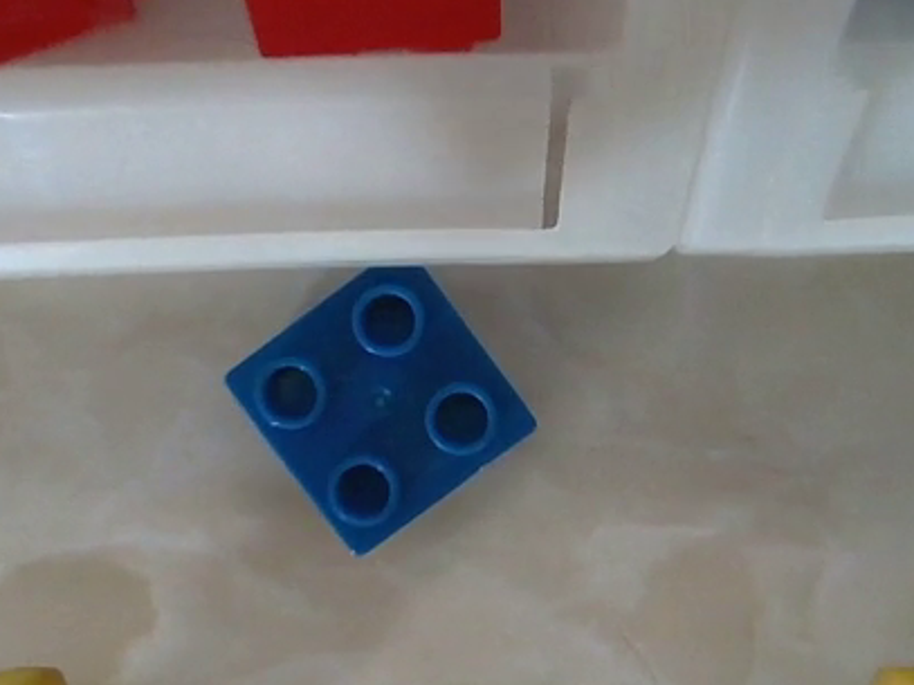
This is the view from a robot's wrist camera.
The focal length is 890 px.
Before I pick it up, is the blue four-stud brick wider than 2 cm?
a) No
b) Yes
b)
